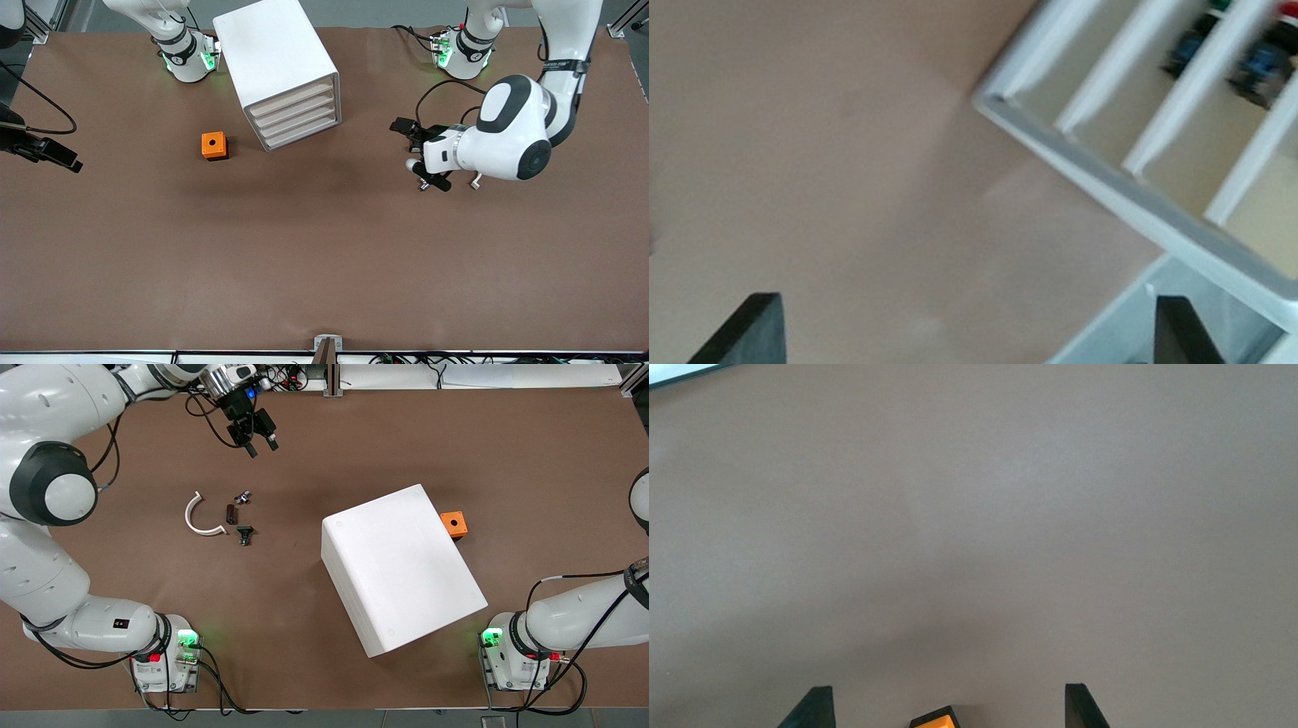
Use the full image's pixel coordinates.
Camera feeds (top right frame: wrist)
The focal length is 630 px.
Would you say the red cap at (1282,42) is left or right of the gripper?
Should be right.
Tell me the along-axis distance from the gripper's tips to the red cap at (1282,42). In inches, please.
About 12.3 in.
